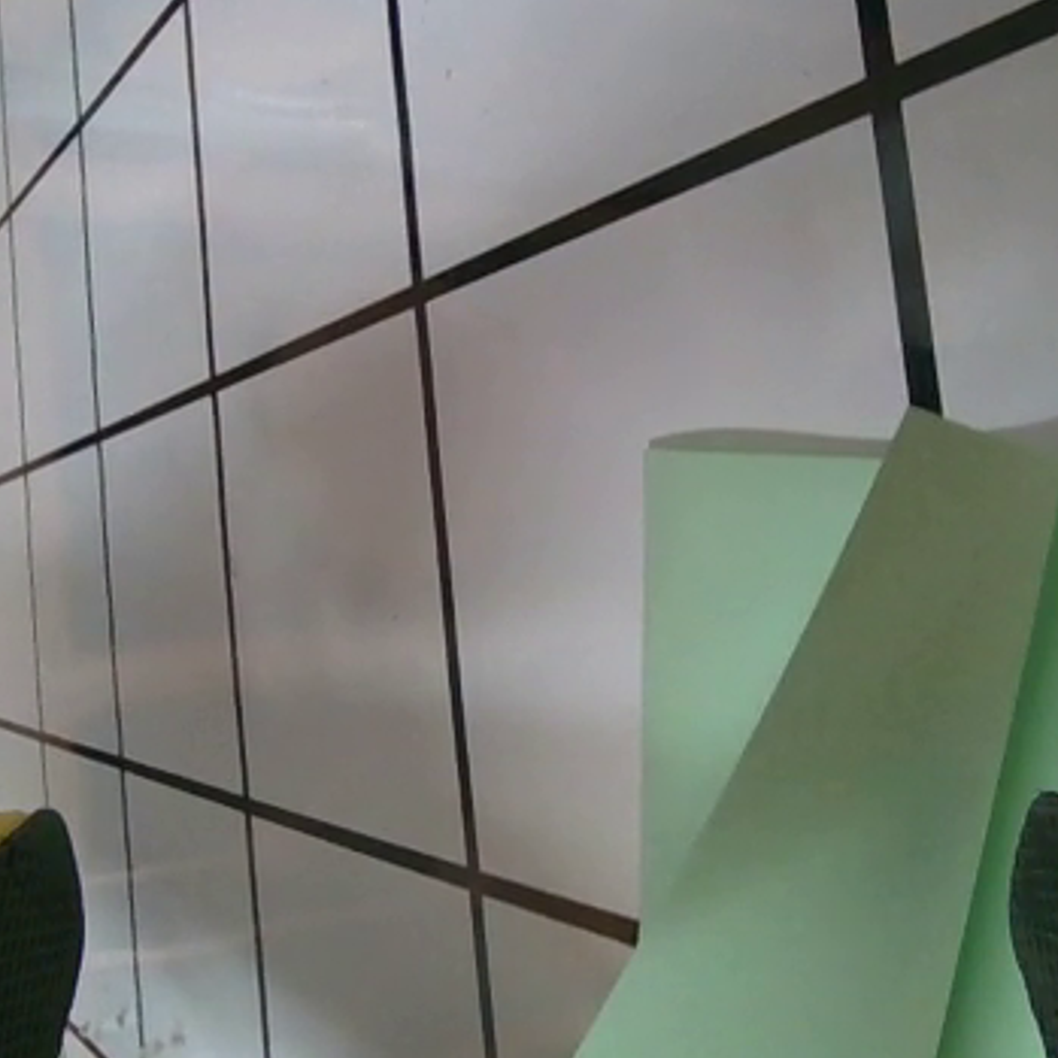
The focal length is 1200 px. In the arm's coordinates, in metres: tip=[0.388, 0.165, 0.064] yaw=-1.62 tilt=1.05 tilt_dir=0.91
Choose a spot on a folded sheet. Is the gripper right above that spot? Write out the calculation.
Folded sheet: pixel (920, 719)
Going straight down, the gripper lands at: (858, 795)
Gap right in the image ≈ 0.005 m
Gap up in the image ≈ 0.007 m
Image right, in the arm's axes = (cos(yaw), sin(yaw)) = (cos(-1.62), sin(-1.62)) = (-0.049, -0.999)
Image up, in the arm's axes = (-sin(yaw), cos(yaw)) = (0.999, -0.049)
Move = gap right × image right + gap up × image up = 0.005 × (-0.049, -0.999) + 0.007 × (0.999, -0.049) = (0.007, -0.005) m
New position = tip + move = (0.388, 0.165) + (0.007, -0.005) = (0.395, 0.160) m
Length of the move = √(0.007² + (-0.005)²) = 0.009 m
Lined up (within 0.02 m)? 0.009 < 0.02, so yes
